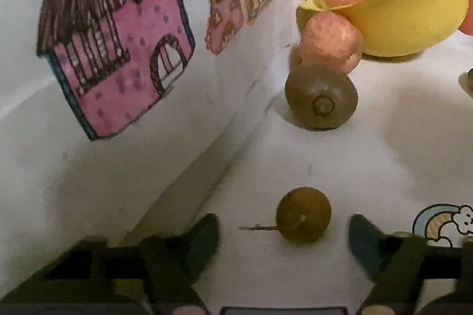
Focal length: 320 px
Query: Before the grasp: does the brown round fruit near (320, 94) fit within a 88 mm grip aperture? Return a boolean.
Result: True
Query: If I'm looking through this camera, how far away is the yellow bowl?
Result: 267 mm.
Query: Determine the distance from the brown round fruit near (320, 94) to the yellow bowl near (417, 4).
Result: 147 mm.
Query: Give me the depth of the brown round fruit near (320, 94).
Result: 224 mm.
